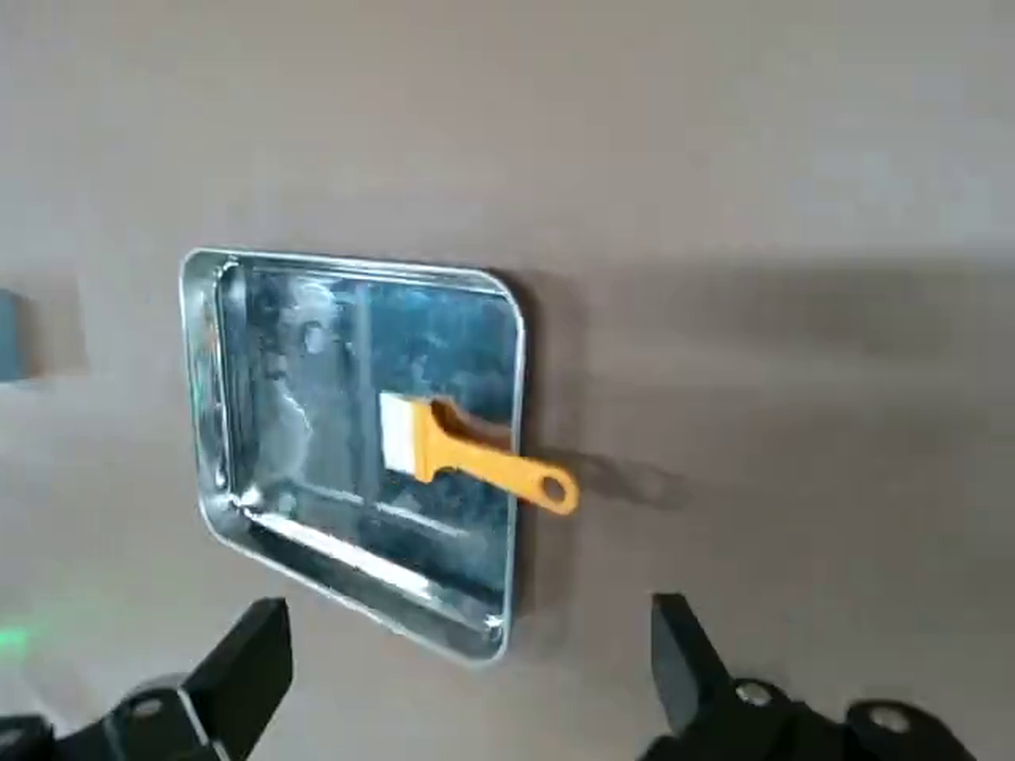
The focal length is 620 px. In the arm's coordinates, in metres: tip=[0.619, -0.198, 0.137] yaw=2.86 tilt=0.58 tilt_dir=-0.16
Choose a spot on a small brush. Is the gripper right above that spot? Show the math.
Small brush: at (421, 447)
Going straight down, the gripper lands at: (658, 460)
Gap right in the picture ≈ -0.127 m
Gap up in the picture ≈ -0.011 m, after correcting for the viewing angle (in raw pixels, the point is above the landing spot)
Picture right, in the arm's axes = (cos(yaw), sin(yaw)) = (cos(2.86), sin(2.86)) = (-0.961, 0.278)
Picture up, in the arm's axes = (-sin(yaw), cos(yaw)) = (-0.278, -0.961)
Move = gap right * picture right + gap up * picture up = -0.127 * (-0.961, 0.278) + (-0.011) * (-0.278, -0.961) = (0.125, -0.025) m
Goal = tip + move = (0.619, -0.198) + (0.125, -0.025) = (0.744, -0.223) m
Length of the move = sqrt(0.125^2 + (-0.025)^2) = 0.127 m
Lined up (within 0.02 m)? 0.127 >= 0.02, so no
